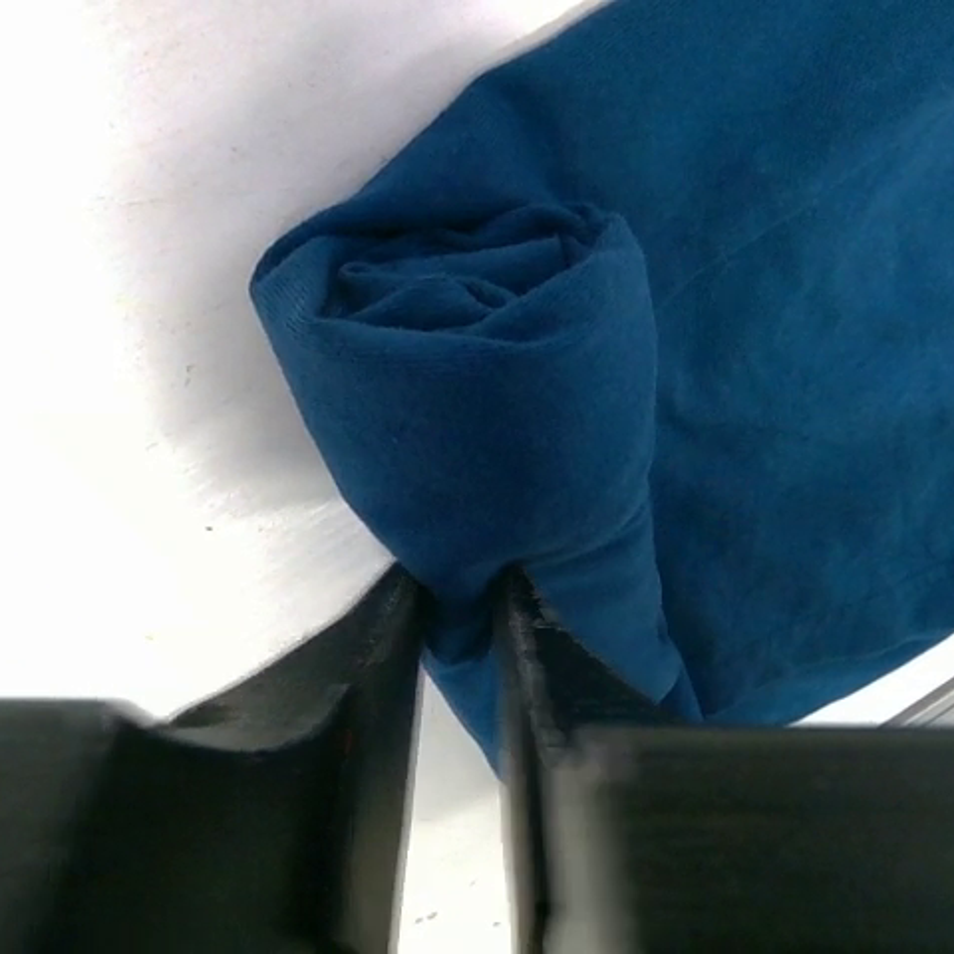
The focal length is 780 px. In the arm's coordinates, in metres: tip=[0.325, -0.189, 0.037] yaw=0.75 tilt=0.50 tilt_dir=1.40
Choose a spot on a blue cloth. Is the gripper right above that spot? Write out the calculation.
Blue cloth: pixel (704, 328)
Going straight down, the gripper lands at: (461, 574)
Offset right in the picture ≈ 0.063 m
Offset up in the picture ≈ 0.033 m
Picture right, in the arm's axes = (cos(yaw), sin(yaw)) = (cos(0.75), sin(0.75)) = (0.732, 0.682)
Picture up, in the arm's axes = (-sin(yaw), cos(yaw)) = (-0.682, 0.732)
Move = offset right × picture right + offset up × picture up = 0.063 × (0.732, 0.682) + 0.033 × (-0.682, 0.732) = (0.024, 0.067) m
Target = tip + move = (0.325, -0.189) + (0.024, 0.067) = (0.349, -0.122) m
Distance to move = √(0.024² + 0.067²) = 0.071 m
Lined up (within 0.02 m)? 0.071 ≥ 0.02, so no
